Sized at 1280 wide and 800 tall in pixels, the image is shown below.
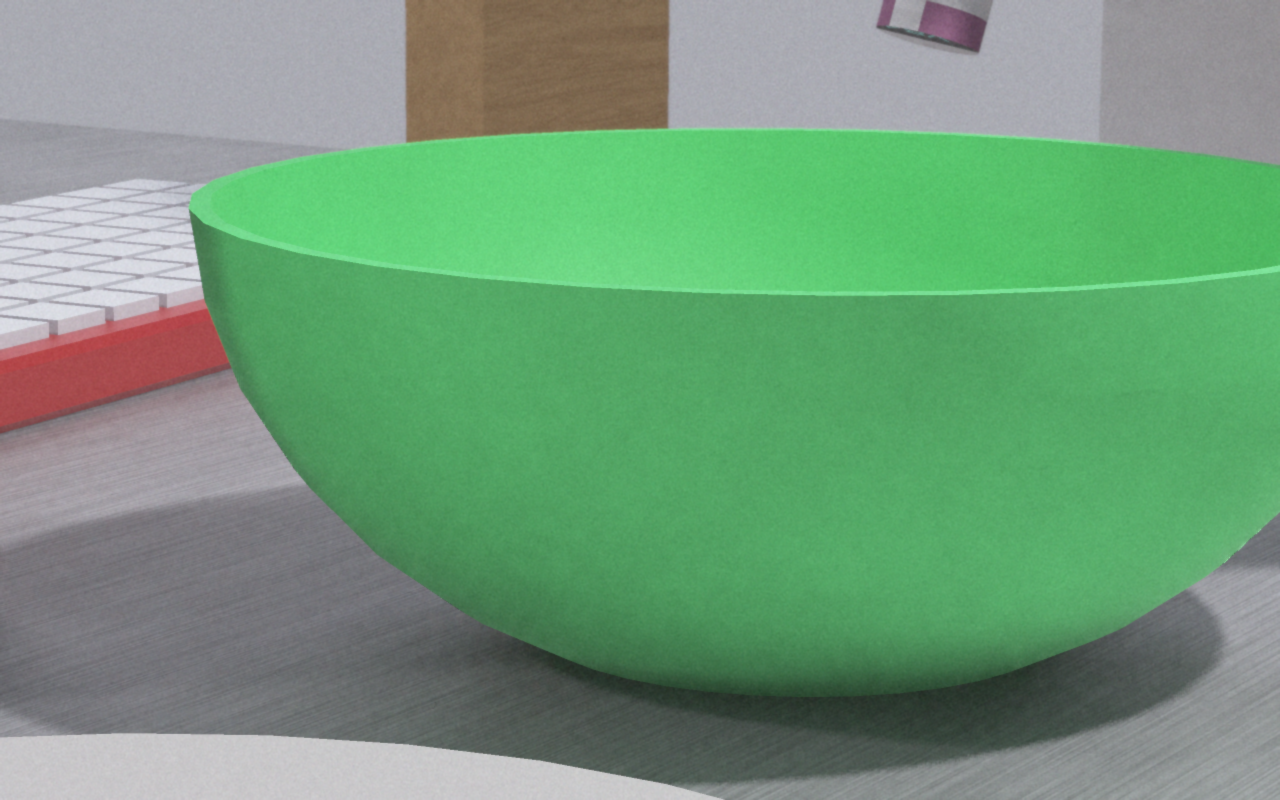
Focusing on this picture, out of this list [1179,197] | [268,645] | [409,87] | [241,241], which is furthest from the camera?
[409,87]

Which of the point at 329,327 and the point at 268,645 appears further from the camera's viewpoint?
the point at 268,645

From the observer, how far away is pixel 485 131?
3377 millimetres

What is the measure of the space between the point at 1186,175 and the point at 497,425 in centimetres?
17.1

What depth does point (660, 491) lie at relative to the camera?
0.462m

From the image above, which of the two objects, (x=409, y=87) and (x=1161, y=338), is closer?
(x=1161, y=338)

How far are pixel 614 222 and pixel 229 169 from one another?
482 mm

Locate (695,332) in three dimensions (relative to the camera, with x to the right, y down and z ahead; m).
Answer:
(0.007, -0.008, 0.450)

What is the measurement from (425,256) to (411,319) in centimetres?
13.0

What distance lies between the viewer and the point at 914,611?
477 mm

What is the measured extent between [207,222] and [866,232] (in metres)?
0.151

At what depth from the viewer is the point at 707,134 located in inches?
24.40

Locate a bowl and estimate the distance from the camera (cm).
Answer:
(768, 412), 45.3 cm

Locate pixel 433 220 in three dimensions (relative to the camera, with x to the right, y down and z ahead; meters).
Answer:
(-0.034, -0.030, 0.599)

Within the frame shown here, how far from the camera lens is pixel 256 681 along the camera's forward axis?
51.5cm

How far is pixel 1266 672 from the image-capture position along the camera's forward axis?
1.719 ft

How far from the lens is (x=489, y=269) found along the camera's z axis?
0.604m

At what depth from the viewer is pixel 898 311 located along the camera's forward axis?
17.63 inches
